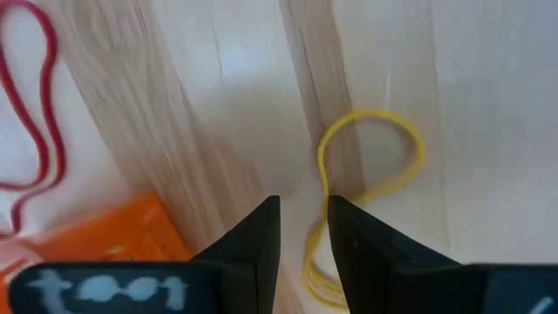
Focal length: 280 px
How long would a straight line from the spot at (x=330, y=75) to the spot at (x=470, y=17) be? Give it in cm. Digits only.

4.1

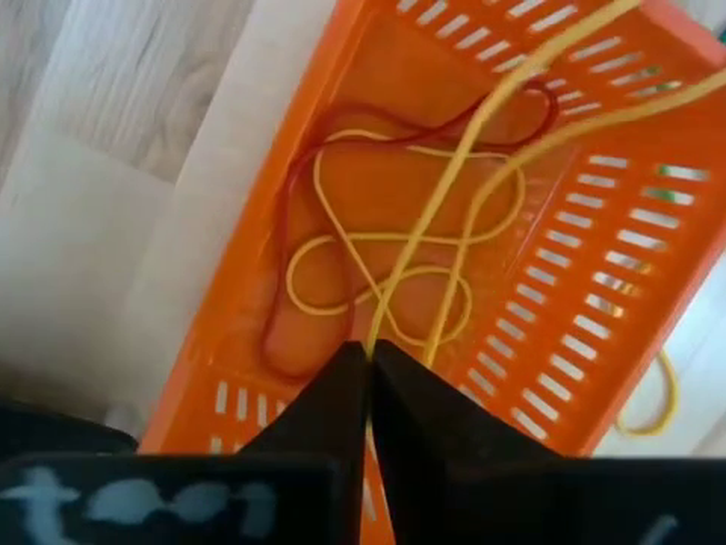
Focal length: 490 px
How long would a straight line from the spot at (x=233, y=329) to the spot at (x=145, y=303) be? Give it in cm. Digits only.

2.9

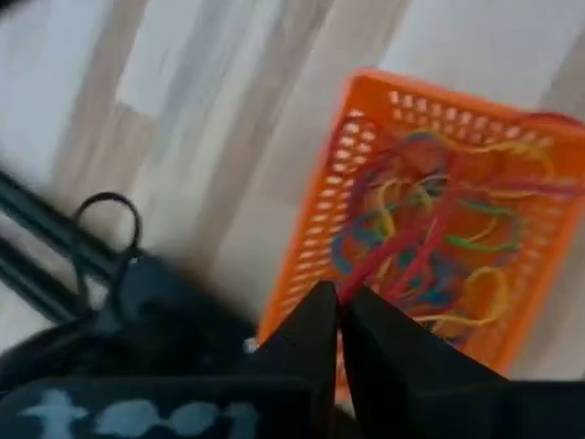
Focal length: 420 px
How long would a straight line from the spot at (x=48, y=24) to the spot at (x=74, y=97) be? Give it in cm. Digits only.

6.3

